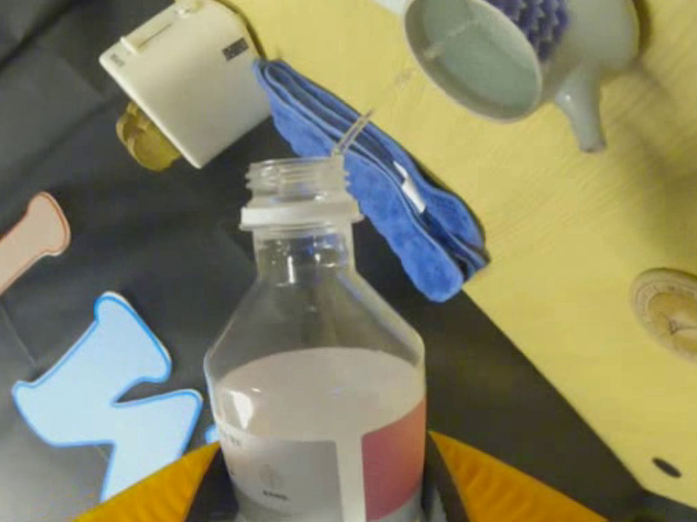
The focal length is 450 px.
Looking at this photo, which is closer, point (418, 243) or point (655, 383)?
point (655, 383)

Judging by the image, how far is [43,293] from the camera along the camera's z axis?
0.610 metres

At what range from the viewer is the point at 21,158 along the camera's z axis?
2.052 ft

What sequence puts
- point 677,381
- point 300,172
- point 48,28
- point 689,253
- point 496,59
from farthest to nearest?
point 48,28 > point 677,381 > point 689,253 > point 496,59 > point 300,172

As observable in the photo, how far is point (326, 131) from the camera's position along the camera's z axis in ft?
1.575

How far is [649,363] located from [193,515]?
0.444 metres

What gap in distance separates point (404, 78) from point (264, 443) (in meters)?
0.337

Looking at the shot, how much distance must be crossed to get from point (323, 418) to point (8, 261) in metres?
0.804

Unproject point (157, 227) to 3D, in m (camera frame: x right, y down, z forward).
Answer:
(-0.292, -0.058, 0.627)

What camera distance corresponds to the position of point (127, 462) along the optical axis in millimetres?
541

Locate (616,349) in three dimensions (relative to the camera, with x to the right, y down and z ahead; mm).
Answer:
(290, 108, 402)

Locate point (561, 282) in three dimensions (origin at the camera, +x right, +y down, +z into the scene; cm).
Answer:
(21.4, 2.5, 40.5)

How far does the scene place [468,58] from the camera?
14.6cm

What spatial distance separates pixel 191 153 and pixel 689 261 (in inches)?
23.49

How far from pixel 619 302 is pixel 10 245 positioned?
90.7cm

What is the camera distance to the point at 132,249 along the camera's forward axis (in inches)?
24.46

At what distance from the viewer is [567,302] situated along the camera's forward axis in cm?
42.5

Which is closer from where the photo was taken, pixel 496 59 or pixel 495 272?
pixel 496 59

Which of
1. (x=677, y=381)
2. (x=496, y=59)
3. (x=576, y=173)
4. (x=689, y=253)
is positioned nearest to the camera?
(x=496, y=59)

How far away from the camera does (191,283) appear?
0.601 metres

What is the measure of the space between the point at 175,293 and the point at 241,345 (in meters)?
0.546

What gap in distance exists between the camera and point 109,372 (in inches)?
22.53

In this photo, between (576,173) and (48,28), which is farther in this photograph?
(48,28)
